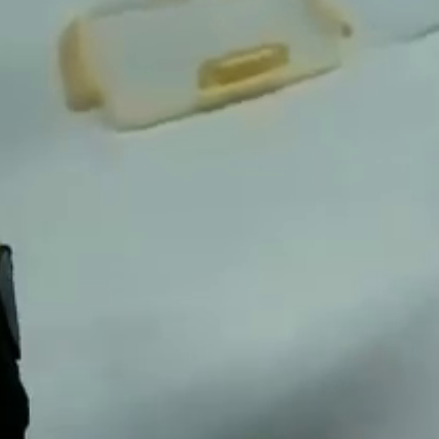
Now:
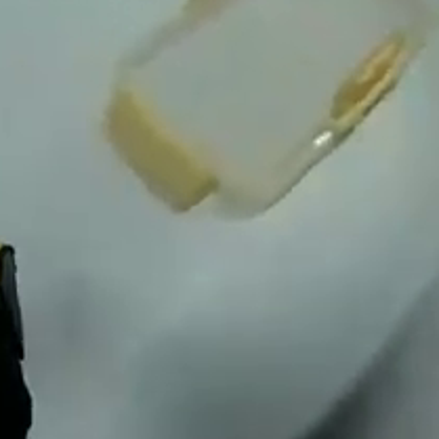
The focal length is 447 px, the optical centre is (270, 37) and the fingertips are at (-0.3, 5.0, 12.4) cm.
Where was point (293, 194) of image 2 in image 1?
[153, 130]
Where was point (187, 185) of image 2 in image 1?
[82, 97]
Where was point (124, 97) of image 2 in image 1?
[78, 33]
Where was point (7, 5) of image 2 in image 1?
out of view
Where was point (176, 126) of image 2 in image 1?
[99, 60]
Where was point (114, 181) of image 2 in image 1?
[42, 79]
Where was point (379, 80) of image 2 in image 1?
[252, 76]
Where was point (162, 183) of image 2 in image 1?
[70, 90]
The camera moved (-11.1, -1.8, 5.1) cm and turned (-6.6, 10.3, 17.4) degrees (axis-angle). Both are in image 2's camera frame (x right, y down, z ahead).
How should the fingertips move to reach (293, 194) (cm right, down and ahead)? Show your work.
In image 1: (153, 130)
Lens distortion: small
Corrected for the turn = (153, 130) rotated by (6.6, -10.3, -17.4) degrees = (94, 126)
Disparity in x = 94 − 293 = -199 px
Pixels from centre = 94 − 270 = -176 px
Depth = (focal length × move right − pixels from centre × move ahead) / disparity = (447 × (-11.1) − (-176) × 5.1) / (-199) = (-4961.7 − (-897.6)) / (-199) = -4064.1 / (-199) = 20.4 cm
Right of the camera ≈ 1.1 cm
Down from the camera ≈ 7.5 cm
From the fingertips = (right, down, depth) − fingertips = (1.1, 7.5, 20.4) − (-0.3, 5.0, 12.4) = (1.4, 2.5, 8.0) cm
Is that point where the fingertips would close? no
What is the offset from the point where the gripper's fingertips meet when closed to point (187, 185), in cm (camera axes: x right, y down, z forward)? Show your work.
In image 1: (82, 97)
Lens distortion: large, but it has little effect on this depth
Corrected for the turn = (82, 97) rotated by (6.6, -10.3, -17.4) degrees = (6, 119)
Disparity in x = 6 − 187 = -181 px
Pixels from centre = 6 − 270 = -264 px
Depth = (focal length × move right − pixels from centre × move ahead) / disparity = (447 × (-11.1) − (-264) × 5.1) / (-181) = (-4961.7 − (-1346.4)) / (-181) = -3615.3 / (-181) = 20.0 cm
Right of the camera ≈ -3.9 cm
Down from the camera ≈ 6.9 cm
From the fingertips = (right, down, depth) − fingertips = (-3.9, 6.9, 20.0) − (-0.3, 5.0, 12.4) = (-3.6, 1.9, 7.6) cm
Is that point where the fingertips would close? no
